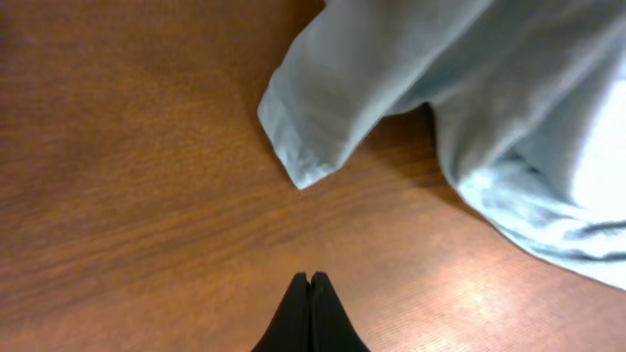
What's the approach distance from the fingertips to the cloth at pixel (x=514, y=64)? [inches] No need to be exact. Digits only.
3
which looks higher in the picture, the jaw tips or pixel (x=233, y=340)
the jaw tips
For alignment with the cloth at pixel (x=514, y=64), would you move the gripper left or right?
right
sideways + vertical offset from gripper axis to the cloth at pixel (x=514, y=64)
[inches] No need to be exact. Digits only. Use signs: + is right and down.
3, -2
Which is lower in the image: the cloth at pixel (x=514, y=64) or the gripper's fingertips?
the gripper's fingertips
